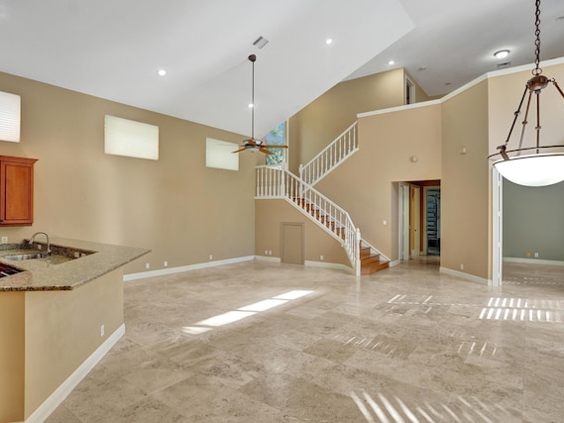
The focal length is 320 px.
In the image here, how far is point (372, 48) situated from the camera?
792 centimetres

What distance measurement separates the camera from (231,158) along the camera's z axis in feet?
31.3

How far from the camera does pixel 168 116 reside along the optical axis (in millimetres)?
7898

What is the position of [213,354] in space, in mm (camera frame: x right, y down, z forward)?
(-760, 1588, 3551)

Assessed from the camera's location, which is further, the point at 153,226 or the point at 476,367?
the point at 153,226

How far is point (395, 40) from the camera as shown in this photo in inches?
306

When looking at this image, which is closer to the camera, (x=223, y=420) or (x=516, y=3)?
(x=223, y=420)

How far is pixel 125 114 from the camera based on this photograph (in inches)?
280

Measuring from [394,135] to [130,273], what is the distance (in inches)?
297

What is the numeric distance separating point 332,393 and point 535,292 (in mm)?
5687

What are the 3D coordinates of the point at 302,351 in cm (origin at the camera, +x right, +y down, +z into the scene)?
(24, 159, 361)

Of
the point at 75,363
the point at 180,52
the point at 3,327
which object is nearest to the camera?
the point at 3,327

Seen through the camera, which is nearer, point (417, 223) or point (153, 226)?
point (153, 226)

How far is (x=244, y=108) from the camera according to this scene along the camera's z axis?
8.77 m

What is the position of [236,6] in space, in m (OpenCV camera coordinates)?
(-0.78, -3.53, 5.48)

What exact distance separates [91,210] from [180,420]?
17.9ft

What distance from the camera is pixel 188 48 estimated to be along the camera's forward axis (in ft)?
19.8

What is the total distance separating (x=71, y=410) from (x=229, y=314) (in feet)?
8.25

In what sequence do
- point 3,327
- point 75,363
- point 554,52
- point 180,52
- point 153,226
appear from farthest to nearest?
point 554,52 > point 153,226 > point 180,52 > point 75,363 > point 3,327

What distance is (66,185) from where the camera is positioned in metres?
6.20

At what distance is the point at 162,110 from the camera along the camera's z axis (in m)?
7.66

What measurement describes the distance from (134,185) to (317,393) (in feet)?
20.4

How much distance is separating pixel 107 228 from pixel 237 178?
4.00m
